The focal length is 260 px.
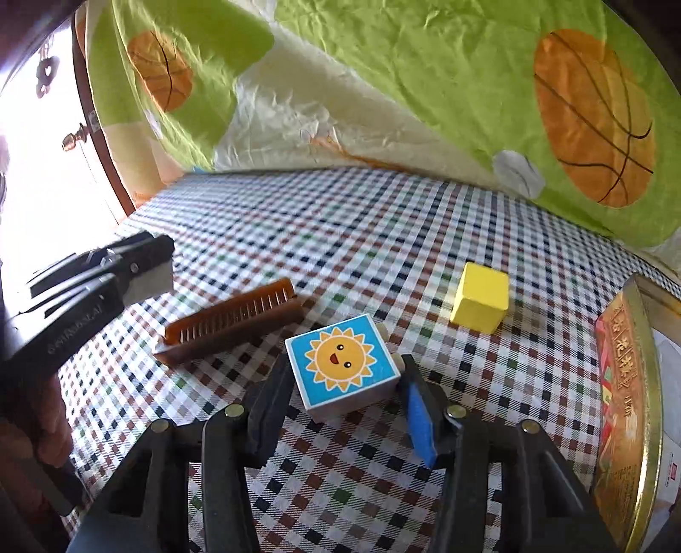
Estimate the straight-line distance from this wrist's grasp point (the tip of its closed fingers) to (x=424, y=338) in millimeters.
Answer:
46

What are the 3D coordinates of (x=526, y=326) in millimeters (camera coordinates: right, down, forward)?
(116, 21, 136)

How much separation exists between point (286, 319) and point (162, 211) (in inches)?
11.43

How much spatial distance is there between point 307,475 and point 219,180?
36.6 cm

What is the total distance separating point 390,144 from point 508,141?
4.89 inches

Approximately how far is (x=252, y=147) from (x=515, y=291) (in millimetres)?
319

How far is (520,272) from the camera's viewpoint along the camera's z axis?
0.540 ft

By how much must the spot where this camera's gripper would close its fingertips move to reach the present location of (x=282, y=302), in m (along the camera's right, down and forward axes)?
(-0.036, -0.031, 0.017)

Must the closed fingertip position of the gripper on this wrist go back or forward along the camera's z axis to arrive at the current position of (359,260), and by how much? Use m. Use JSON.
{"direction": "forward", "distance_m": 0.055}

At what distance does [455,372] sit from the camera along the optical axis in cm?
12.4

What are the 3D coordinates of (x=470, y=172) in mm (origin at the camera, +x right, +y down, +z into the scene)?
(132, -125, 229)

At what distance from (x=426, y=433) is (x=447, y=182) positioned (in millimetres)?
255

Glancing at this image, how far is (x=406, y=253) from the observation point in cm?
18.6

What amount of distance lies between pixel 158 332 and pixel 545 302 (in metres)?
0.279

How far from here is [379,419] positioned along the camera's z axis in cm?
11.2

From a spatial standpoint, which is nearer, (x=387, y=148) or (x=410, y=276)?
(x=410, y=276)

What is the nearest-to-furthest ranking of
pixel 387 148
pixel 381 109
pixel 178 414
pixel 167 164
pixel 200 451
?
1. pixel 200 451
2. pixel 178 414
3. pixel 381 109
4. pixel 387 148
5. pixel 167 164

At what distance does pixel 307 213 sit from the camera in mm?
231

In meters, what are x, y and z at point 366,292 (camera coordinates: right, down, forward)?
(0.014, -0.001, 0.163)

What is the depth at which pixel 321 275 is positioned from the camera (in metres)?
0.177

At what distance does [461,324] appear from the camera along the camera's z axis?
0.141 m

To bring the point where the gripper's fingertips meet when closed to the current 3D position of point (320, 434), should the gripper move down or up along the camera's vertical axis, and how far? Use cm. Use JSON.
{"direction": "down", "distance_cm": 2.9}

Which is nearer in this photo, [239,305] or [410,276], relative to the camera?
[239,305]

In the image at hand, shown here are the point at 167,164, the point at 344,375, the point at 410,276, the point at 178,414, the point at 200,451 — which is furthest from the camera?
the point at 167,164

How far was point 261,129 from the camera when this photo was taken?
259mm

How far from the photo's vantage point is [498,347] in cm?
13.0

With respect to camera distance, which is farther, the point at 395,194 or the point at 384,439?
the point at 395,194
